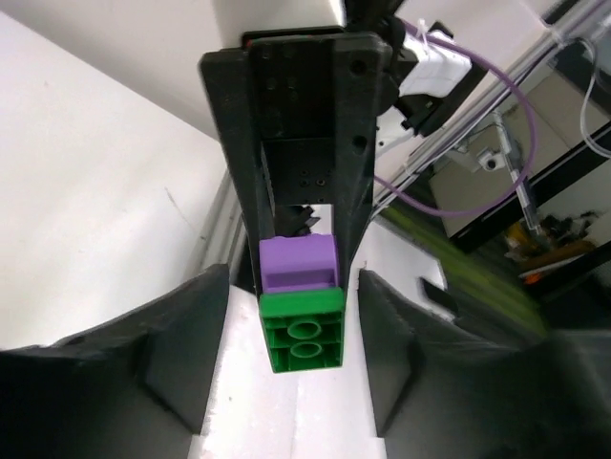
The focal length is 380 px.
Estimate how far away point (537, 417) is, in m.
0.039
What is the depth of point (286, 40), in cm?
17.0
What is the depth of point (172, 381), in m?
0.091
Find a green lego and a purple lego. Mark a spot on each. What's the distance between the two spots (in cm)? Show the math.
Green lego: at (302, 320), depth ≈ 15.7 cm
Purple lego: at (296, 263), depth ≈ 15.9 cm
Gap across the image ≈ 2.4 cm
Depth gap = 15.9 − 15.7 = 0.2 cm
Distance = √(gap across the image² + depth gap²) = √(2.4² + 0.2²) = 2.4 cm
